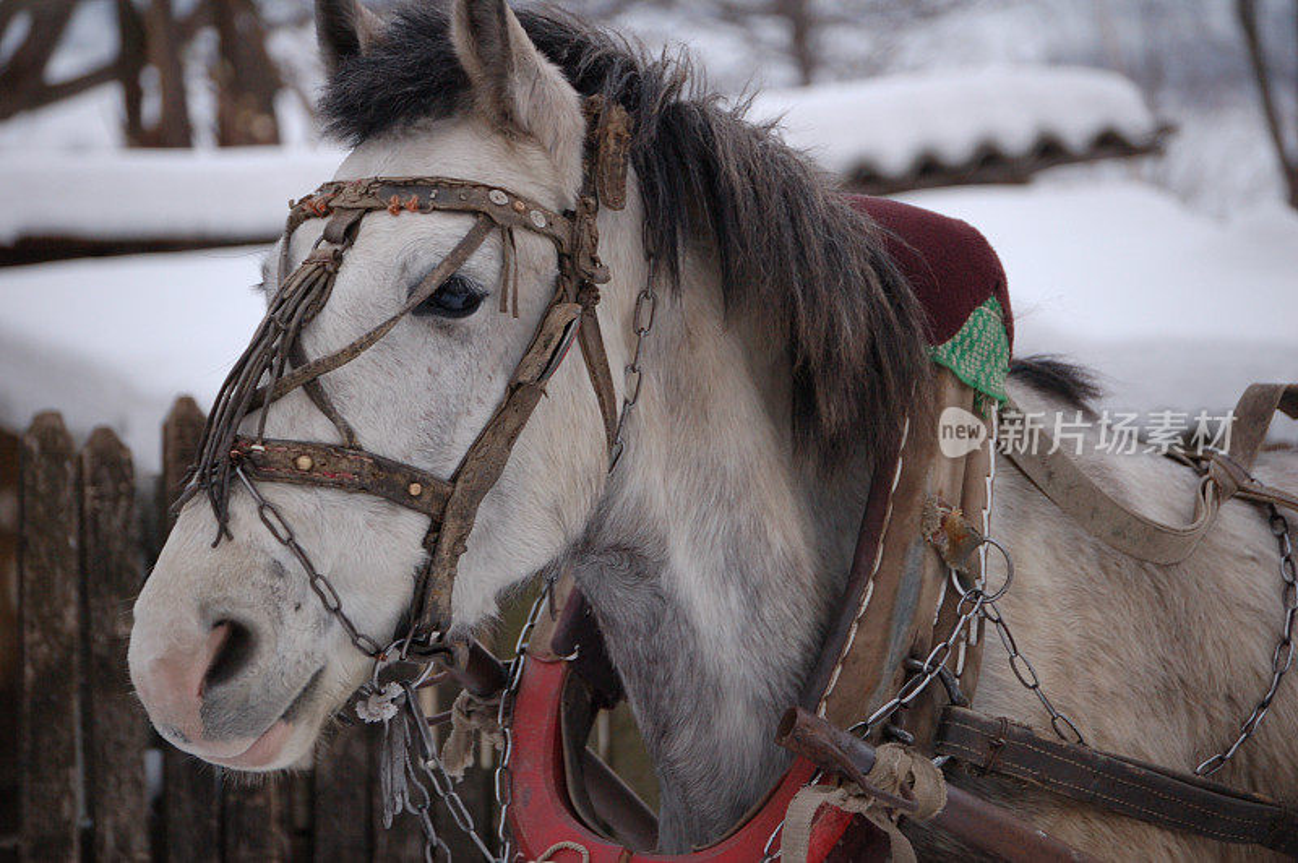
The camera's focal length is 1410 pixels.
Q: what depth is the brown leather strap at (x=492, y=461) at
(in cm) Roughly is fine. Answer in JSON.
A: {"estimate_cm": 108}
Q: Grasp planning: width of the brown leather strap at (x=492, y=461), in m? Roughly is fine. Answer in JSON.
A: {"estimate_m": 0.03}
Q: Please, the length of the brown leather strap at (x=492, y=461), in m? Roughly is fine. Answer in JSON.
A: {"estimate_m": 0.27}
